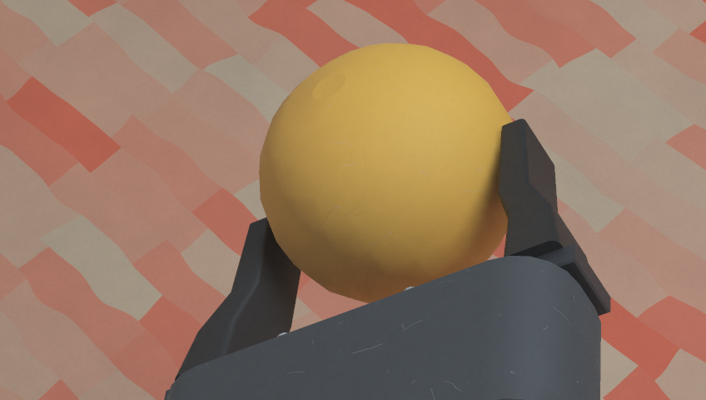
What's the distance to the surface at column 52, row 269 from the camera position?
(A) 136.9 cm
(B) 80.7 cm
Answer: B
The surface at column 346, row 302 vs the surface at column 378, row 92, which is nearer the lens?
(A) the surface at column 346, row 302
(B) the surface at column 378, row 92
Answer: B
Where along the depth axis is the surface at column 480, row 132, counting from the camera?
(A) 54.0 cm
(B) 76.1 cm
Answer: A
